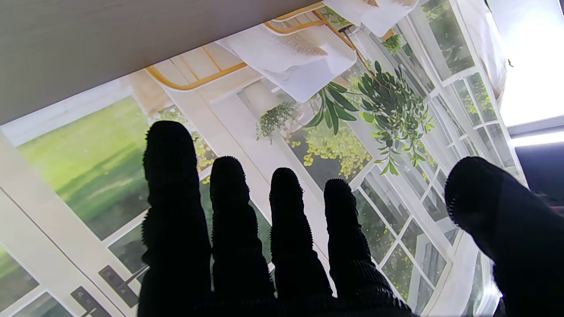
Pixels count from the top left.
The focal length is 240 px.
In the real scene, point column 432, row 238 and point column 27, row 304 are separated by 79.3 cm, point to point.
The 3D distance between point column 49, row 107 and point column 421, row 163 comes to 81.8 cm.
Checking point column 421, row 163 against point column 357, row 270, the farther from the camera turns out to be point column 421, row 163.
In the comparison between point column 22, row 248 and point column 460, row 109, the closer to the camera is point column 22, row 248.
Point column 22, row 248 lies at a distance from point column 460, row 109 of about 117.5 cm.
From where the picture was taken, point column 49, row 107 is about 36.1 cm away.
